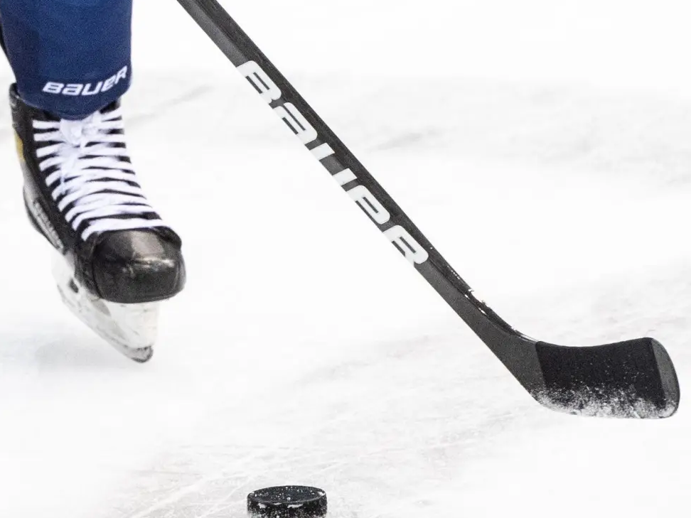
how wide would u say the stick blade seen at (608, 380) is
0.07 m
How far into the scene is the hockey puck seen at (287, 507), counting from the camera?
2.01 m
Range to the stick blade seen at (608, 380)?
2.09 m
